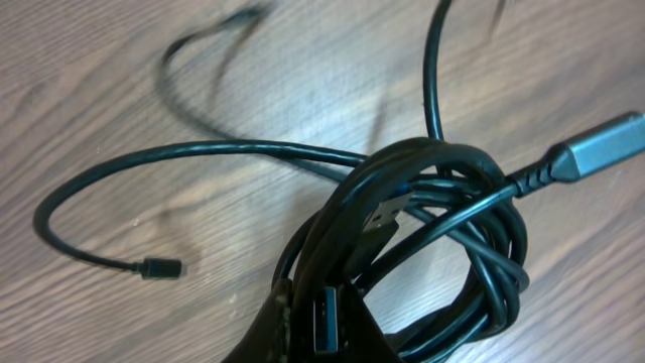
* **depth reading for the surface at (26, 123) (cm):** 23
* **the surface at (540, 341) depth estimate (cm):** 23
* **the surface at (244, 218) depth (from camera) (cm):** 23
* **real distance the surface at (379, 28) to the surface at (540, 341) (cm):** 25
* **the surface at (151, 233) distance from the surface at (87, 161) (cm):** 7
